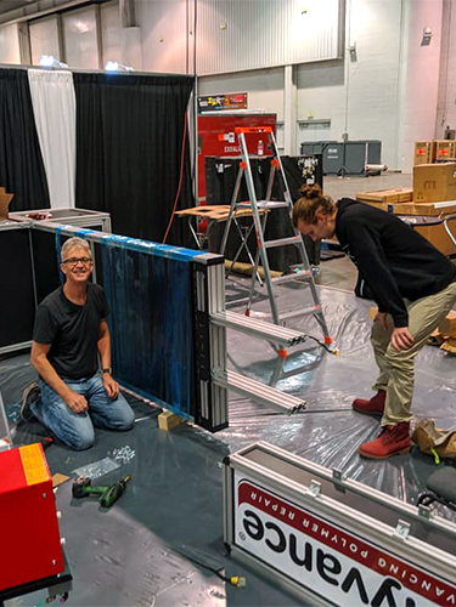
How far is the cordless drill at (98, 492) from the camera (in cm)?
289.3
